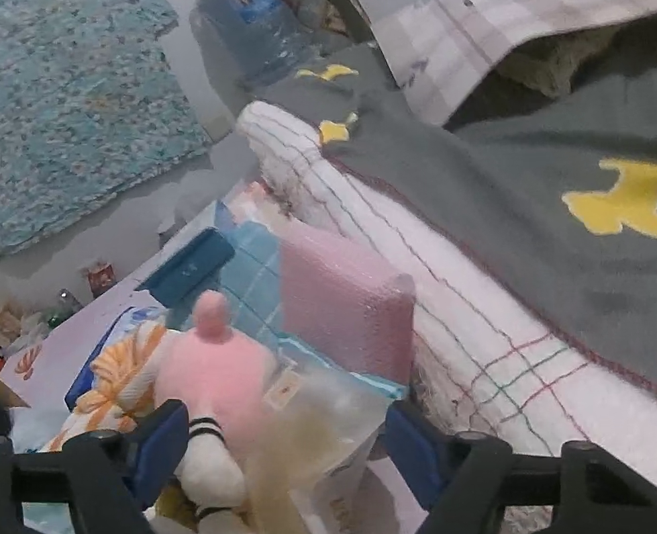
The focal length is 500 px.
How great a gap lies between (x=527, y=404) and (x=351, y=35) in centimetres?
164.6

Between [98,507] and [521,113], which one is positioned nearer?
[98,507]

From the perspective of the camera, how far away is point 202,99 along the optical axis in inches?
65.51

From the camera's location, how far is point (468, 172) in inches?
12.87

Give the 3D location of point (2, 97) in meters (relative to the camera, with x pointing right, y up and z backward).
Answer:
(-1.129, 0.628, -1.430)

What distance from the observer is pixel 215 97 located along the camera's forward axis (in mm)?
1674

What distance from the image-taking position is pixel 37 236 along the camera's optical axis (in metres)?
1.659

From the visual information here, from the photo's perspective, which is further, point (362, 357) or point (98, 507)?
point (362, 357)

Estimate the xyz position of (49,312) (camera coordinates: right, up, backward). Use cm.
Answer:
(-109.3, -16.3, -175.9)

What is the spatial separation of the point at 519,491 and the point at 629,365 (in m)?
0.136

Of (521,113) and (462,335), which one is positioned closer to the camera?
(462,335)

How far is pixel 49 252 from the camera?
1.697 metres

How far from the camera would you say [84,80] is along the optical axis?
4.949ft

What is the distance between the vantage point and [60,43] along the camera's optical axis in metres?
1.432

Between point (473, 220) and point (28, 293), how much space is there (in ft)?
6.266

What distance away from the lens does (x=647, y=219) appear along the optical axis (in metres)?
0.256

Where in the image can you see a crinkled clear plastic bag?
(317, 420)

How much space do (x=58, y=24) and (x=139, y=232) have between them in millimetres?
838
